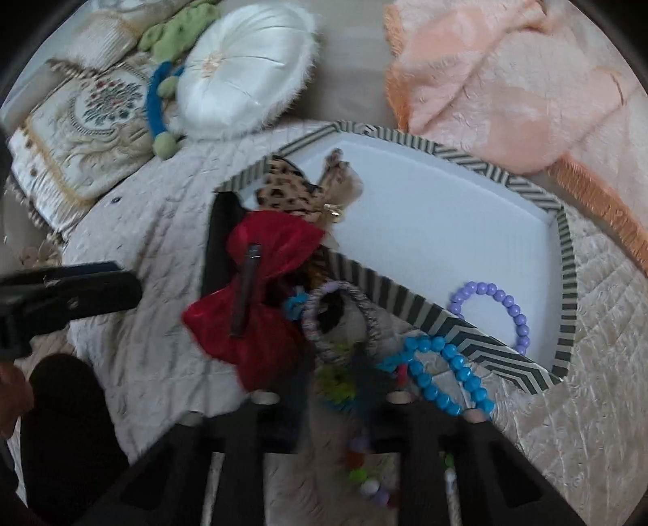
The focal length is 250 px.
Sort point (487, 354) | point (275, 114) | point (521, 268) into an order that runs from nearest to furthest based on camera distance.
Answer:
point (487, 354)
point (521, 268)
point (275, 114)

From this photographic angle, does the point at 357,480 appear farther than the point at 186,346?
No

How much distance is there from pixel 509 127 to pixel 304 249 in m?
0.371

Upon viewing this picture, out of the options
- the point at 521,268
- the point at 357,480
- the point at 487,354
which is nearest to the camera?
the point at 357,480

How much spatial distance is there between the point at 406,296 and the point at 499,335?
8.5 cm

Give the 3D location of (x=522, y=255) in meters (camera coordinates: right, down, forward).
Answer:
(0.190, -0.031, 0.185)

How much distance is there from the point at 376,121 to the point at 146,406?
1.828 feet

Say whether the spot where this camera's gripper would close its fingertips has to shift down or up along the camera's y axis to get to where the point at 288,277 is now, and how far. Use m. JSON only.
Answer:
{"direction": "up", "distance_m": 0.043}

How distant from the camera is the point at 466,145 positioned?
0.996ft

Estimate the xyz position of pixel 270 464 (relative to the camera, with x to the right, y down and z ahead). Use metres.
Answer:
(-0.031, 0.100, 0.113)

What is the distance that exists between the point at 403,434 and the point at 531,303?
0.177 m

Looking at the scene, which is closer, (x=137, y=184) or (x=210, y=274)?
(x=210, y=274)

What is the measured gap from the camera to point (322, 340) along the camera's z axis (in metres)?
0.135

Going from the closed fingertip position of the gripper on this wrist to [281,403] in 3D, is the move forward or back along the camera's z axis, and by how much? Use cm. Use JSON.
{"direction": "back", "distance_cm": 5.3}

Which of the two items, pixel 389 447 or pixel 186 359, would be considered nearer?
pixel 389 447

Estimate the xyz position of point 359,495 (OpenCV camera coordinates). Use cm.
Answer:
(1.8, 11.2, 9.9)

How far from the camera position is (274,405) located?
0.074m

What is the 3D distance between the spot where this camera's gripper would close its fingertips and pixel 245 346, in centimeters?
4.7

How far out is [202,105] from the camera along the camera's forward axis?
36.3 cm

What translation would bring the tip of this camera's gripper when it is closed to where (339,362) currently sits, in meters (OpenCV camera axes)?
(0.007, 0.004, 0.003)

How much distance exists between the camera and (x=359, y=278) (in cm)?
16.0

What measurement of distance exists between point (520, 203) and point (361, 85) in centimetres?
37.1

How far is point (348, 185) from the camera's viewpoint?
9.27 inches

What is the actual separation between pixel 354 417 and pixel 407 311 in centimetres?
7.2

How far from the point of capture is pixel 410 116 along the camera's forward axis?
0.339 metres

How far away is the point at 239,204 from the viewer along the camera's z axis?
185 millimetres

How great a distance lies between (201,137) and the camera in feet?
1.418
